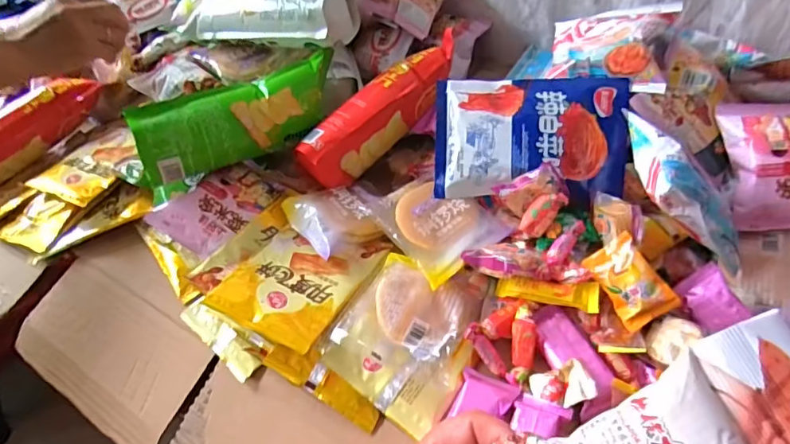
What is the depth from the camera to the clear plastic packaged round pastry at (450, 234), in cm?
46.8
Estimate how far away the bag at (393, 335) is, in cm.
41.9
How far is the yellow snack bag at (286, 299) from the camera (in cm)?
45.0
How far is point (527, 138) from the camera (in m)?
0.459
